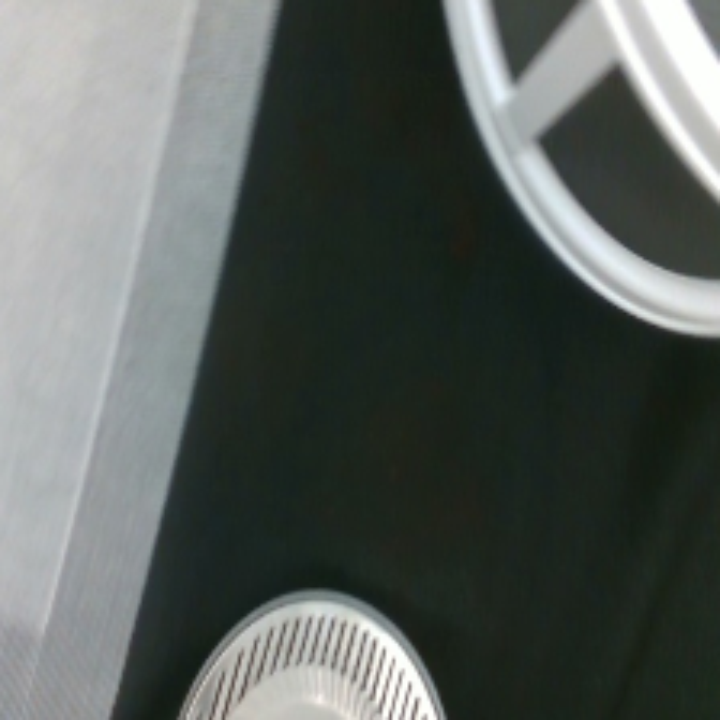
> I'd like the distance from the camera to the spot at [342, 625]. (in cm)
Close to 40.7 centimeters.
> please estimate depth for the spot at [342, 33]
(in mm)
Maybe 440 millimeters.
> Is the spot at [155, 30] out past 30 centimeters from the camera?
yes
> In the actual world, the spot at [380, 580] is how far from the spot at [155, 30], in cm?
23.2 centimeters
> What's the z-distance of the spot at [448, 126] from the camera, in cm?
Maybe 44.6 centimeters.
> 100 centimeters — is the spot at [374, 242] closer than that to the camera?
yes
